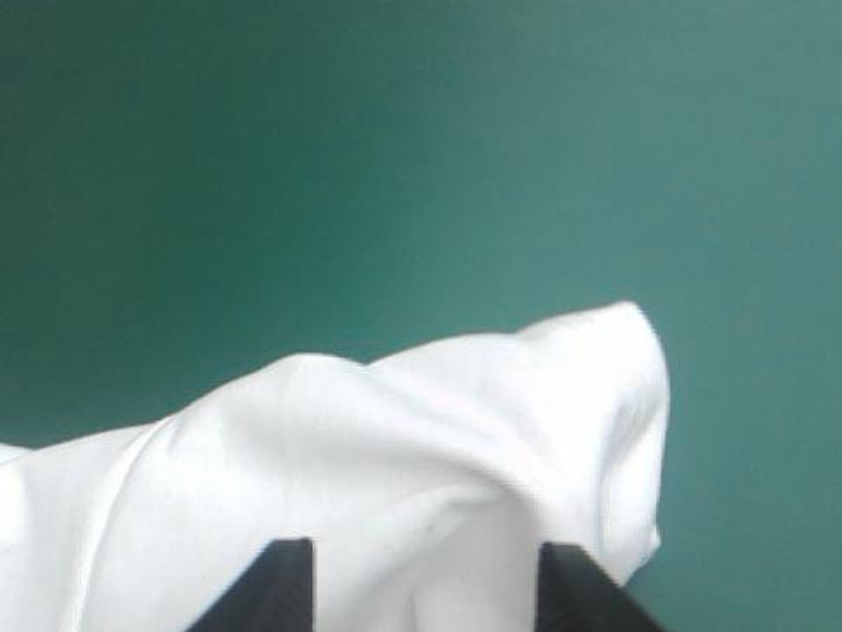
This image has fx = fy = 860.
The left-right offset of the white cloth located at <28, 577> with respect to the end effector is 4 inches left.
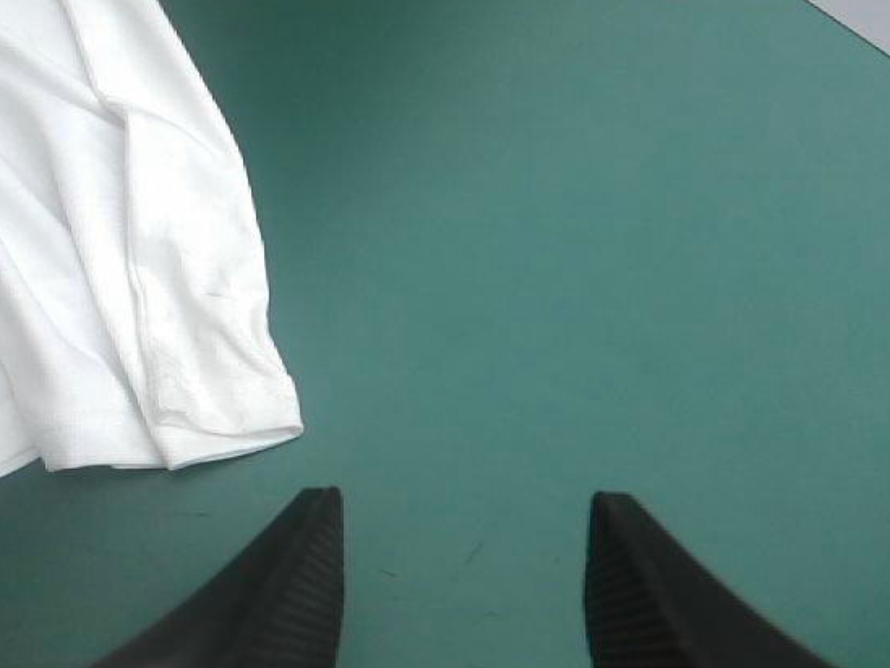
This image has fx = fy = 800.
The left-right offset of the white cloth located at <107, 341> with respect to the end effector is 6 inches left.
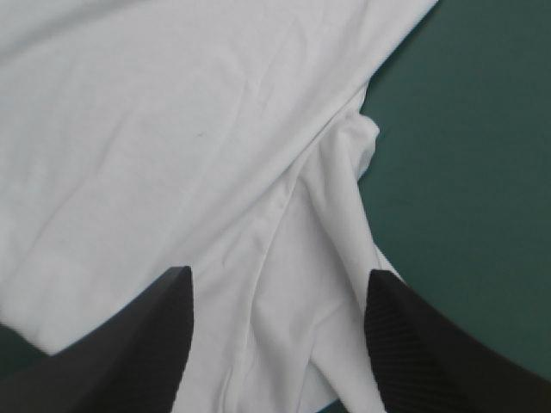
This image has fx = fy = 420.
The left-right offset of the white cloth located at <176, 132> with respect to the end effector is 3 inches left.
